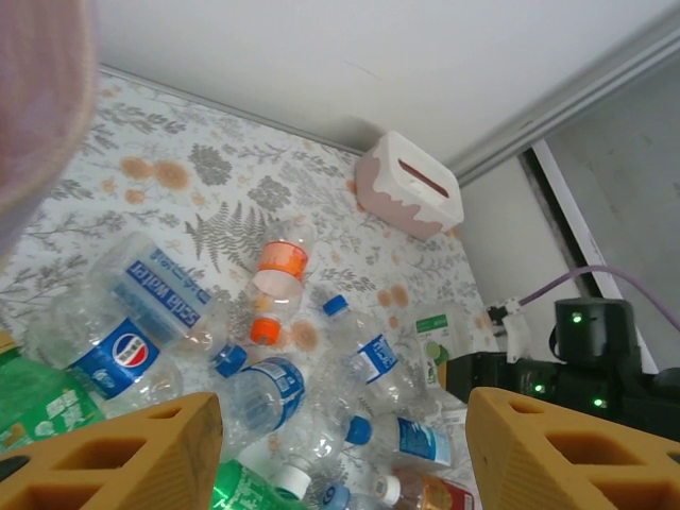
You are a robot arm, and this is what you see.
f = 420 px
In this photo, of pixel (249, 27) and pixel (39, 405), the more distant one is pixel (249, 27).
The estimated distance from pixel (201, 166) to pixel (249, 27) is 19.4 cm.
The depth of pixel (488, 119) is 87.0 cm.
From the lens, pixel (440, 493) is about 48.4 cm away.
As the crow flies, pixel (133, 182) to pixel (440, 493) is 49.8 cm.
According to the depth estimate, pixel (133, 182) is 45.9 cm from the camera.
